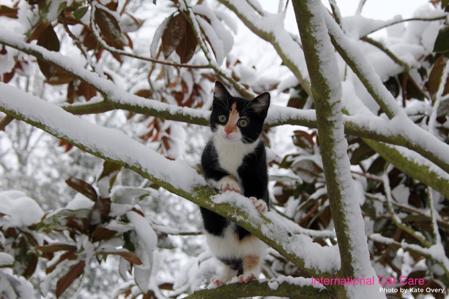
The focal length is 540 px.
- the cat @ <236, 176> width, estimated: 12 centimeters
- range to the cat @ <236, 176>: 101 centimeters
